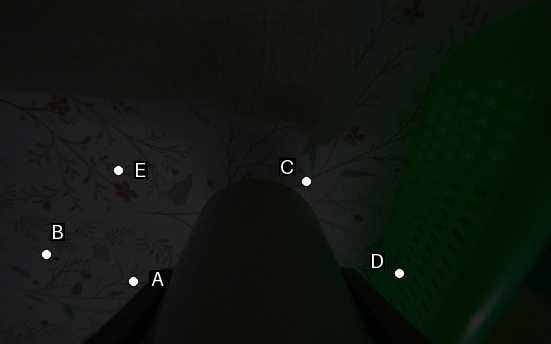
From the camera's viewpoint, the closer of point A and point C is point C.
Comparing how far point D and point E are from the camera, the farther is point E.
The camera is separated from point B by 7.7 inches.
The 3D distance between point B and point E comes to 5.3 inches.
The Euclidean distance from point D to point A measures 9.5 inches.
